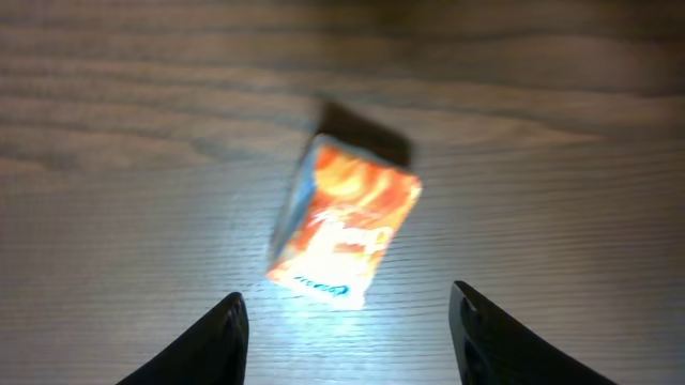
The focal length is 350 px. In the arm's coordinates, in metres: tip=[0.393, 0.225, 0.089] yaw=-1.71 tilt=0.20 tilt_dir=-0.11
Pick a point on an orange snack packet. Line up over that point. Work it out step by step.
Orange snack packet: pixel (355, 194)
Going straight down, the gripper lands at: (340, 237)
Offset right in the picture ~ 0.006 m
Offset up in the picture ~ 0.019 m
Picture right, in the arm's axes = (cos(yaw), sin(yaw)) = (cos(-1.71), sin(-1.71)) = (-0.139, -0.990)
Picture up, in the arm's axes = (-sin(yaw), cos(yaw)) = (0.990, -0.139)
Move = offset right * picture right + offset up * picture up = 0.006 * (-0.139, -0.990) + 0.019 * (0.990, -0.139) = (0.018, -0.009) m
Goal = tip + move = (0.393, 0.225) + (0.018, -0.009) = (0.411, 0.216) m
Distance to move = sqrt(0.018**2 + (-0.009)**2) = 0.02012 m
Lined up already (within 0.02 m)? 0.02012 >= 0.02, so no
